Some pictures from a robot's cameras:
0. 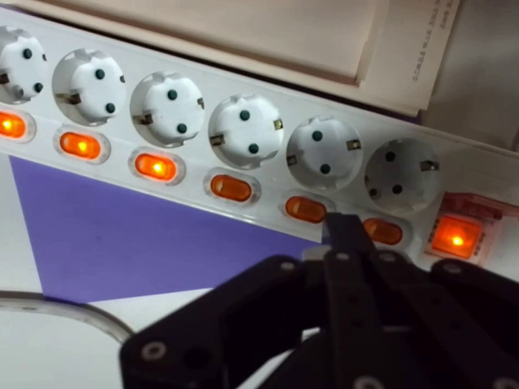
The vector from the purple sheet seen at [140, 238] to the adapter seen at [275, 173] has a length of 10.8 centimetres.
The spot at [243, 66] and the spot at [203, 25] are 4.4 centimetres apart.
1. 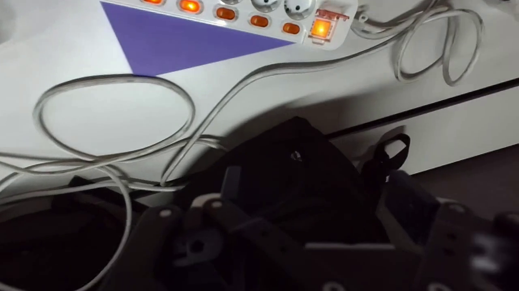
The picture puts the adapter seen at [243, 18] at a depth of 36.0 centimetres.
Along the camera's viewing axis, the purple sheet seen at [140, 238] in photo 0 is 26.1 centimetres out.
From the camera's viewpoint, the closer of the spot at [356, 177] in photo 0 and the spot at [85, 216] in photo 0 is the spot at [356, 177] in photo 0.
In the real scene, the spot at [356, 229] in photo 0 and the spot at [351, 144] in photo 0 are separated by 7.7 centimetres, point to point.
